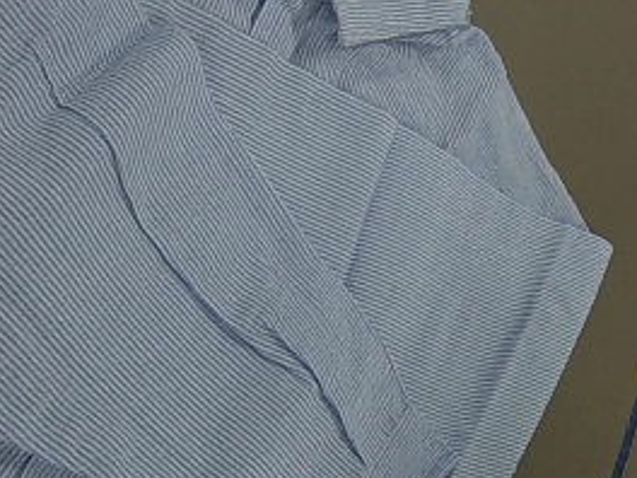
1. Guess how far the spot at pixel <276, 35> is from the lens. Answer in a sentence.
From the viewpoint of this photo, the spot at pixel <276, 35> is 51.4 centimeters away.
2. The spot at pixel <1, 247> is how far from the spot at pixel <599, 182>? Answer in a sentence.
The spot at pixel <599, 182> and the spot at pixel <1, 247> are 39.5 centimeters apart.
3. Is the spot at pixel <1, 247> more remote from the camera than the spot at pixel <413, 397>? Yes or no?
No.
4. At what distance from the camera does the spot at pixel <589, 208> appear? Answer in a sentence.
The distance from the camera to the spot at pixel <589, 208> is 67.7 centimeters.
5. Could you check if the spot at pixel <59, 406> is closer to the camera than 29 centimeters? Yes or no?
No.
